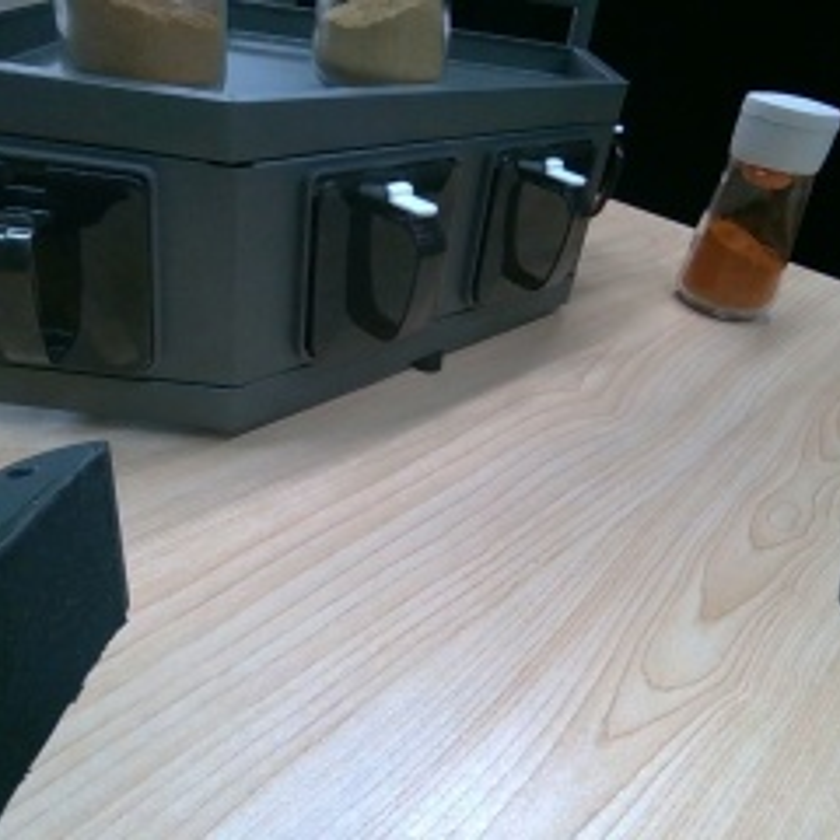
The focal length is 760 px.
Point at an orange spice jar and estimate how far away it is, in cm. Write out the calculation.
Location: (789, 127)
Edge pixels: (715, 316), (797, 100)
Size in pixels = √((797 − 715)² + (316 − 100)²) = 231 px
True size ≈ 15.5 cm
Distance = focal length × true size / size in pixels = 760 × 15.5 / 231 = 51.0 cm
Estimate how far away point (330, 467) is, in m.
0.36
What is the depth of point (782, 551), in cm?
34.4
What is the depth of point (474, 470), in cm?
37.1
